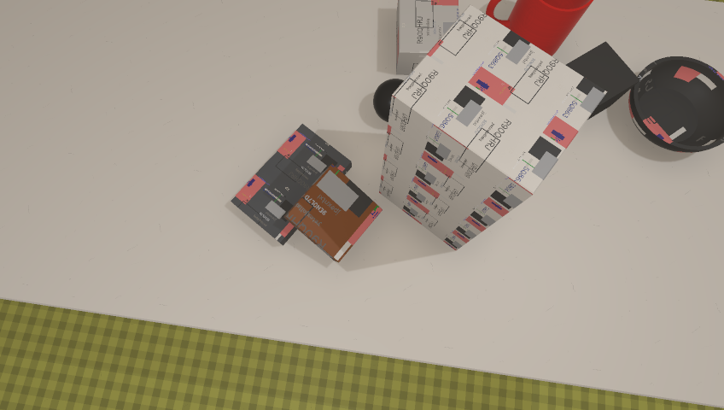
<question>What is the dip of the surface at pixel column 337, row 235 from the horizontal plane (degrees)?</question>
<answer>19 degrees</answer>
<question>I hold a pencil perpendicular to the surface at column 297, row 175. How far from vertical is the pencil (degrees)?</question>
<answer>0 degrees</answer>
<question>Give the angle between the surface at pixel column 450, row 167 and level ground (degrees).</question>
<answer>90 degrees</answer>
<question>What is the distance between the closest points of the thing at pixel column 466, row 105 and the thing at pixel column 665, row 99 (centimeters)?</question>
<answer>18.1 cm</answer>
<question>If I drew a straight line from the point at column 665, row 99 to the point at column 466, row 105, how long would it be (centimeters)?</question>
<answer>42.1 cm</answer>
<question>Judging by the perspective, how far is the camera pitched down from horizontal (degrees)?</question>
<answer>75 degrees</answer>
